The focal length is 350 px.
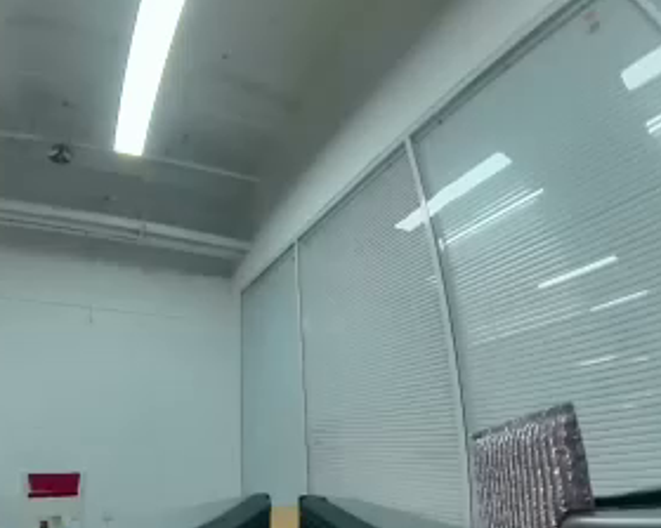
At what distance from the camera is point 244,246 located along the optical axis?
3.22m

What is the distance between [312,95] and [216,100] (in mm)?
788

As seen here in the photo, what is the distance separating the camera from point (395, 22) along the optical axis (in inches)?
79.99

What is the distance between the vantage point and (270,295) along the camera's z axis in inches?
107.97

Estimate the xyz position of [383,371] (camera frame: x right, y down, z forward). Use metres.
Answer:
(0.246, 0.475, 1.554)

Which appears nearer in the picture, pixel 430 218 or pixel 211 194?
pixel 430 218

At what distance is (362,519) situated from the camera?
0.08m

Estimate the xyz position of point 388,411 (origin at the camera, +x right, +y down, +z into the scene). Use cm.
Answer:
(26.4, 63.2, 146.5)

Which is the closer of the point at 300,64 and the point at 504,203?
the point at 504,203

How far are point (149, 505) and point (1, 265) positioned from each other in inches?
97.48

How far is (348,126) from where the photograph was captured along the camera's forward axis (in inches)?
88.47

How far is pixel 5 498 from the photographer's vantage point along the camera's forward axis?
160.6cm

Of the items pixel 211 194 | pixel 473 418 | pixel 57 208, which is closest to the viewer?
pixel 473 418

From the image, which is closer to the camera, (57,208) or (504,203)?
(504,203)

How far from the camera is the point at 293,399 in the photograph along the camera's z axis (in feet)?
7.01

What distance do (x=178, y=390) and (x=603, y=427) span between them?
2899 millimetres

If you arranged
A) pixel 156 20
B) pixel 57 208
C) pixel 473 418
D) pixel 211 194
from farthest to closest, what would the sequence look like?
pixel 211 194
pixel 57 208
pixel 156 20
pixel 473 418

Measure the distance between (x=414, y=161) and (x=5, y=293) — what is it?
3.23m

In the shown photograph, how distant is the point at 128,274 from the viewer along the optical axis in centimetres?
298.1

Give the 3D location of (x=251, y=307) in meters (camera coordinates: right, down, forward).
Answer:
(-0.690, 0.375, 3.057)

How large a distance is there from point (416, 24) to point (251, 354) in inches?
101.81

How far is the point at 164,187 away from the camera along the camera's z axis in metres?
3.30

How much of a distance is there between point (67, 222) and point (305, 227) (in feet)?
6.47
